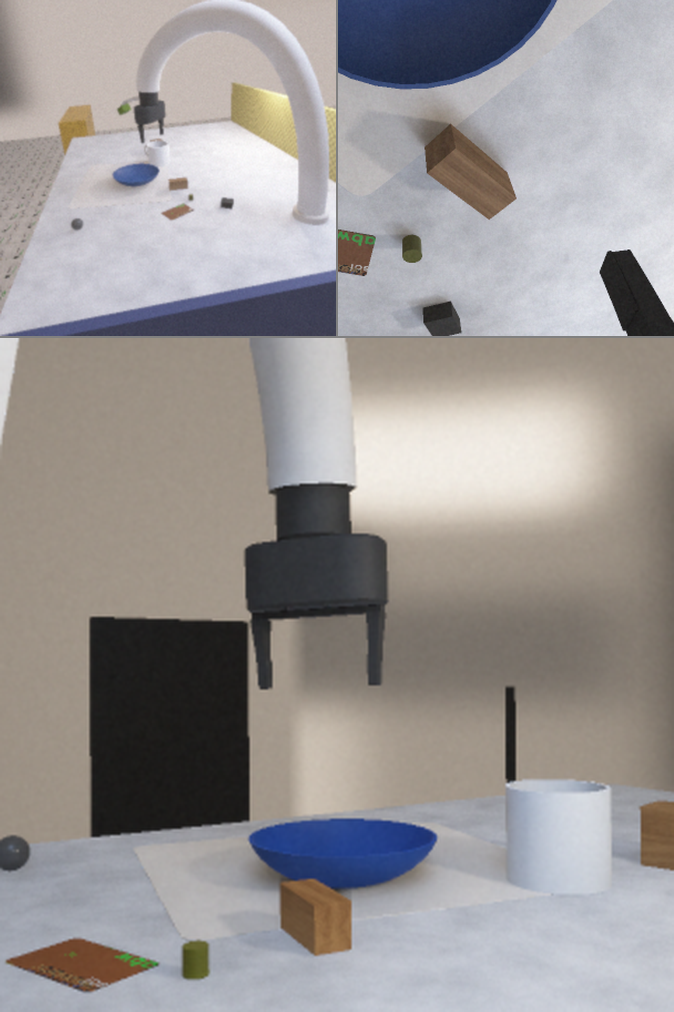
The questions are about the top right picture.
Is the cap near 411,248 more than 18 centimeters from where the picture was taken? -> yep
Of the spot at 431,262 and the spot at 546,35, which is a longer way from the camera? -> the spot at 431,262
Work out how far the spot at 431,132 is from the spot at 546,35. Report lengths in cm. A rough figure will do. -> approximately 10 centimeters
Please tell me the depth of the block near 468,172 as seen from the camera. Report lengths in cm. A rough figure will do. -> approximately 27 centimeters
